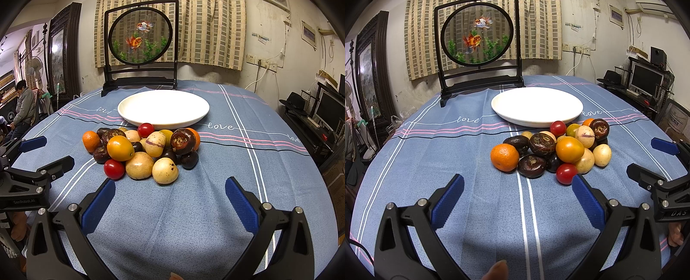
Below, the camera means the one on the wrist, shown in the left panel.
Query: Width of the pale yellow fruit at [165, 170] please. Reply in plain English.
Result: 36 millimetres wide.
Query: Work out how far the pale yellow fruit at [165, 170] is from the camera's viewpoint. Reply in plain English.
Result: I'd estimate 172 millimetres.
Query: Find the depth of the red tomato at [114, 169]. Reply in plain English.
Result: Its depth is about 181 millimetres.
